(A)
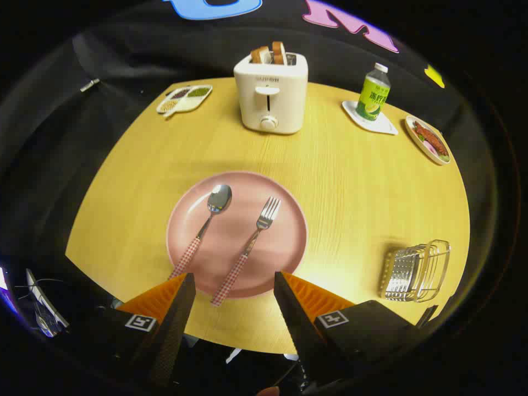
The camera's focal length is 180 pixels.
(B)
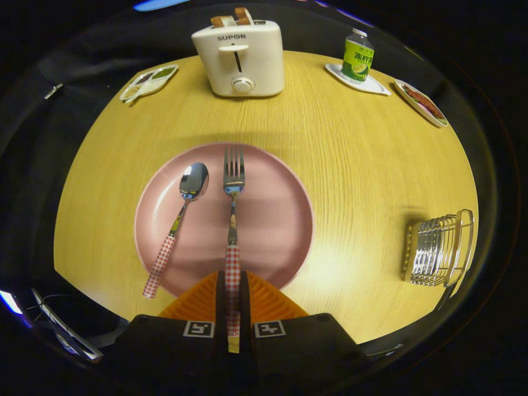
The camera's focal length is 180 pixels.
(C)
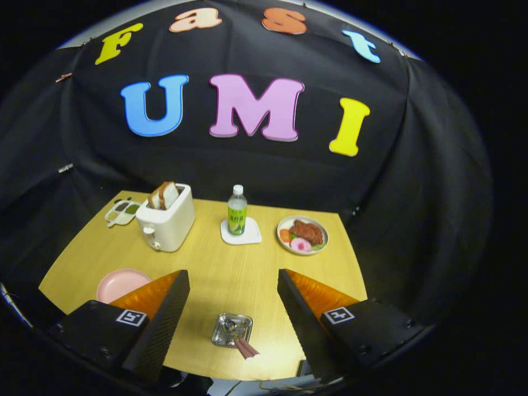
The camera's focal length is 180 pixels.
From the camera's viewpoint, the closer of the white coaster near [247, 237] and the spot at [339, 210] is the white coaster near [247, 237].
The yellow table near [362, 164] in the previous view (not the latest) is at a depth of 228 mm.
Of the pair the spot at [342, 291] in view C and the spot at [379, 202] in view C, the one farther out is the spot at [379, 202] in view C.
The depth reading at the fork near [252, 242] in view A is 249 mm.
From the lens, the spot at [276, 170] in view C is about 805 mm away.
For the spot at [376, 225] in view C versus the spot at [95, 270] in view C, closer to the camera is the spot at [95, 270] in view C.
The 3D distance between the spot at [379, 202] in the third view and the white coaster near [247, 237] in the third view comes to 729 mm.
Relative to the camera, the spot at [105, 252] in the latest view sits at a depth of 438 mm.
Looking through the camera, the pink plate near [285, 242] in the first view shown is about 251 mm away.
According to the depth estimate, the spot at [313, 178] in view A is 307 mm from the camera.
